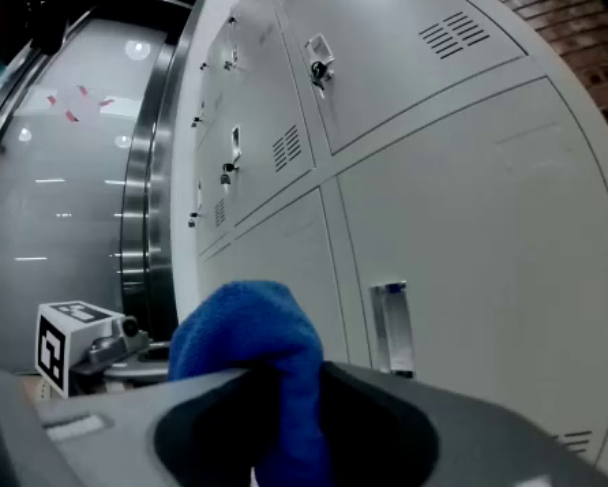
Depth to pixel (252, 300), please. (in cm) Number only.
8.7
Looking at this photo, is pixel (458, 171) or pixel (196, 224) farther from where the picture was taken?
pixel (196, 224)
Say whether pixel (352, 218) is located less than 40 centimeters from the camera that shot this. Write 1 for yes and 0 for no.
1
